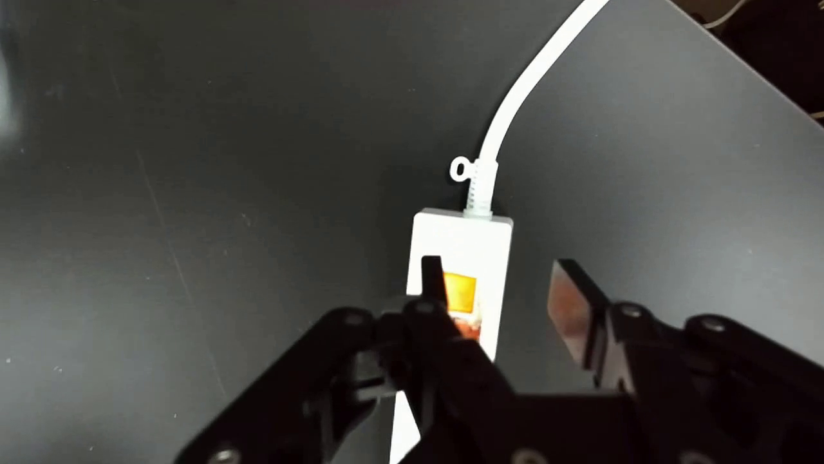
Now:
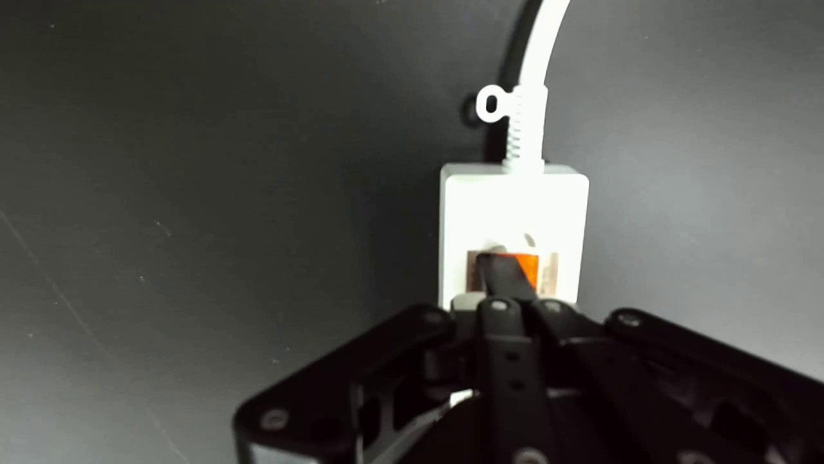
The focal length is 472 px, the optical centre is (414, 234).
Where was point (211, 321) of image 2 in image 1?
[262, 291]
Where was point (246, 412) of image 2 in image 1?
on the gripper
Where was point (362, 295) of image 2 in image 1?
[365, 291]
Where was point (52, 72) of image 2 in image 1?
[202, 114]
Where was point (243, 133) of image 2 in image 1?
[306, 166]
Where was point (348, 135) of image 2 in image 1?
[372, 177]
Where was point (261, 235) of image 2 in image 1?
[305, 236]
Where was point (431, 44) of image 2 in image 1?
[435, 125]
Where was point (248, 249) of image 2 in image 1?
[295, 244]
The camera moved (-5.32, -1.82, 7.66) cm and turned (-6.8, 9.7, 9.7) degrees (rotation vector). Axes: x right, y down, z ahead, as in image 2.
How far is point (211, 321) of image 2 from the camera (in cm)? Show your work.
In image 1: (262, 291)
Lens distortion: small
Corrected for the turn = (262, 291) rotated by (6.8, -9.7, -9.7) degrees = (178, 270)
Parallax in y = 270 − 321 = -51 px
Pixels from centre = 270 − 234 = 36 px
Depth = (focal length × move down − pixels from centre × move ahead) / parallax = (472 × (-1.82) − 36 × 7.66) / (-51) = (-859.04 − 275.76) / (-51) = -1134.8 / (-51) = 22.3 cm
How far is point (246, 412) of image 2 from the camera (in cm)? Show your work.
In image 1: it moves with the camera, so can't triangulate
Estimated depth ≈ 8.6 cm
